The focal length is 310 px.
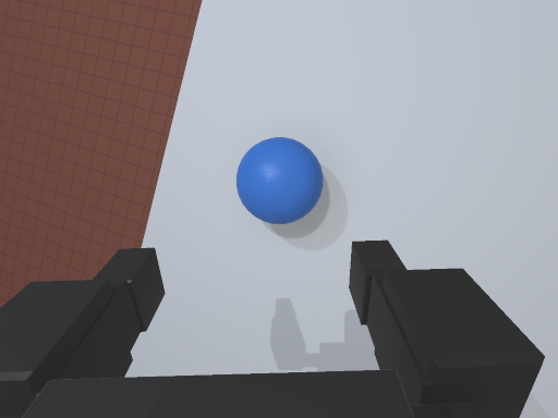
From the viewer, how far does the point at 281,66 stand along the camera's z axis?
270mm

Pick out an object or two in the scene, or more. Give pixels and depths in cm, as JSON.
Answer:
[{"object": "ball", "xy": [279, 181], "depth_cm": 20.9}]

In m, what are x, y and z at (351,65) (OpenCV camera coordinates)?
(0.059, -0.117, 0.256)

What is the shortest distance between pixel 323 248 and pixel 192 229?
126 mm

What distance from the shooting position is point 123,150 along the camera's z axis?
1.031 ft

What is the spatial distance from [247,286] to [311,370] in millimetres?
93

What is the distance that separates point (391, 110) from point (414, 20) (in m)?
0.069

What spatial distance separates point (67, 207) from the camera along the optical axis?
1.103ft

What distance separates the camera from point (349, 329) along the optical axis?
27.0 cm

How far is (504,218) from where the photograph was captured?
236mm

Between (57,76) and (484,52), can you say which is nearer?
(484,52)

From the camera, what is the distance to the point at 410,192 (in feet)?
0.823

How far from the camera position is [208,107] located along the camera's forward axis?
0.289 metres

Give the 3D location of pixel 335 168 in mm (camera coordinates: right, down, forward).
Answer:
(47, -34, 264)

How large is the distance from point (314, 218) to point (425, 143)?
10.6 centimetres

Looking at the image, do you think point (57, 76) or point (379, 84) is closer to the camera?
point (379, 84)

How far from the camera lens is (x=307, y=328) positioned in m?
0.279

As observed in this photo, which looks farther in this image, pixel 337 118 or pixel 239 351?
pixel 239 351
